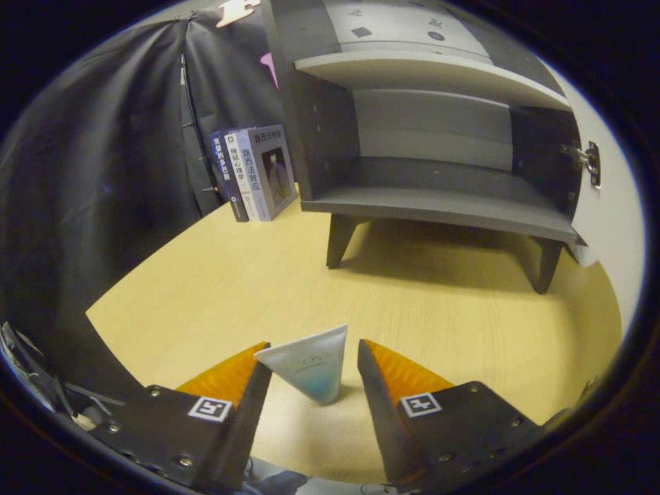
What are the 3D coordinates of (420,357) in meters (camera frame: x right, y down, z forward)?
(0.096, 0.129, 0.200)

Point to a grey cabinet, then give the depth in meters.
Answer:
(423,137), 0.401 meters

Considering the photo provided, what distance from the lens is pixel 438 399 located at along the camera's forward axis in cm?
6.7

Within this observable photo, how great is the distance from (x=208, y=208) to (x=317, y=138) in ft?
2.305

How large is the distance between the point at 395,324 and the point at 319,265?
159 millimetres

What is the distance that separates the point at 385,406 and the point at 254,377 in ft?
0.224

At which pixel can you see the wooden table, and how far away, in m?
(254,284), 0.331 m

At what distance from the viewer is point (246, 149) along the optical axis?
0.411 m

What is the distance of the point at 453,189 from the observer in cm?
27.3

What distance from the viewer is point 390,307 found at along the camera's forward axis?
0.267 metres

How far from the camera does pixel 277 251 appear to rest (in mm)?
400

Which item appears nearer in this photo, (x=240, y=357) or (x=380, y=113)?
(x=240, y=357)

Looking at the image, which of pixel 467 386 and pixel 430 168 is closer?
pixel 467 386

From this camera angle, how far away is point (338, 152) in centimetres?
33.8

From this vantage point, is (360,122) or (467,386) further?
(360,122)

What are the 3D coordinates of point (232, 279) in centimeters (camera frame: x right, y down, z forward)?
(-15.8, 5.9, 34.4)

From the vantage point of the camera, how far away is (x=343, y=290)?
0.302 metres

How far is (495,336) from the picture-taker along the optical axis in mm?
199

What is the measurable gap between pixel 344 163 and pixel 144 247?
2.568 ft

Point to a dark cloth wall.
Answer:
(107,186)
